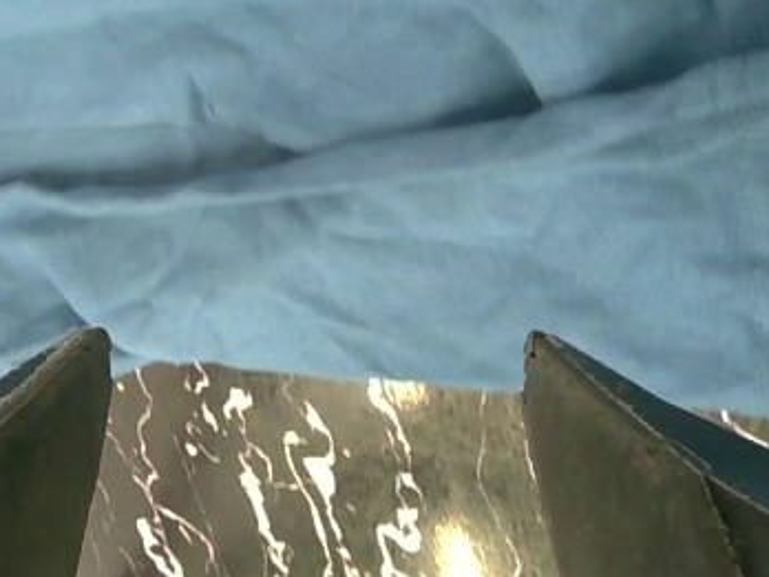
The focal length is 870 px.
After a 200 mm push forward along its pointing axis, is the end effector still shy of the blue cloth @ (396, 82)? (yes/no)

no

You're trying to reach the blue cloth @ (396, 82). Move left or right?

right

